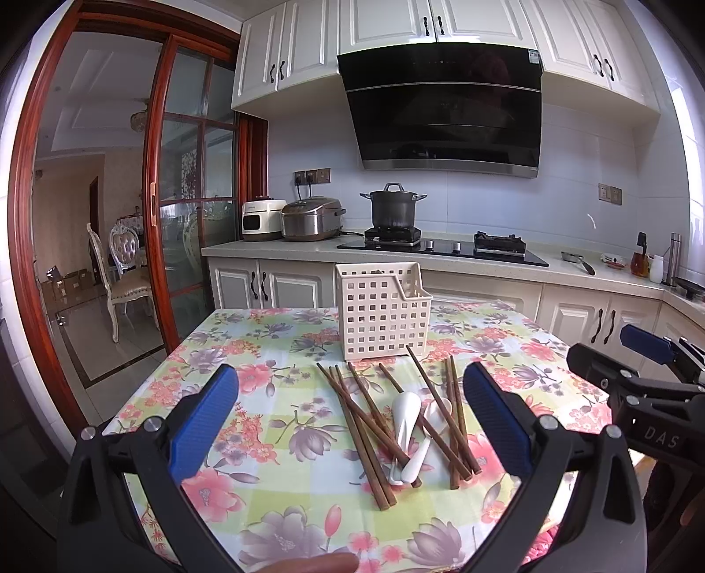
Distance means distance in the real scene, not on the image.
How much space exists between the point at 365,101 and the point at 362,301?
1.110m

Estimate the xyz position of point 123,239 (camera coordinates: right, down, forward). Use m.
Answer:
(-2.770, -0.608, 2.396)

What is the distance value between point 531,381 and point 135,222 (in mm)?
4329

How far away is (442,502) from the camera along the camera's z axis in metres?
0.186

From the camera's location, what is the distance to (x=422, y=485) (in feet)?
0.684

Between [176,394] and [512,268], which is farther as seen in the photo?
[512,268]

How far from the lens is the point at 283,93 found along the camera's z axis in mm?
1147

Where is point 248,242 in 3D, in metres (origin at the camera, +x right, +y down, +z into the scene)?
(-0.553, -0.257, 1.375)

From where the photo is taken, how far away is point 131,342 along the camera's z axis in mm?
1857

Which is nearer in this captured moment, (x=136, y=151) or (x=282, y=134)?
(x=282, y=134)

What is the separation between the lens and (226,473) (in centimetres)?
21.4

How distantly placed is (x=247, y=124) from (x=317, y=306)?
1.390 meters

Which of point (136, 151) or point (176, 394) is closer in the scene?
point (176, 394)

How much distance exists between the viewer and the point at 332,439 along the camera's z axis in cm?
27.7

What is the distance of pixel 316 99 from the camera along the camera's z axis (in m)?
1.270

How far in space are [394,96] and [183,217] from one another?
127.5cm

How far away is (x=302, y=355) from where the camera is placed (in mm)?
464

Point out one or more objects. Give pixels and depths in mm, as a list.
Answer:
- table (282, 423): 298 mm
- upright basket (381, 311): 418 mm
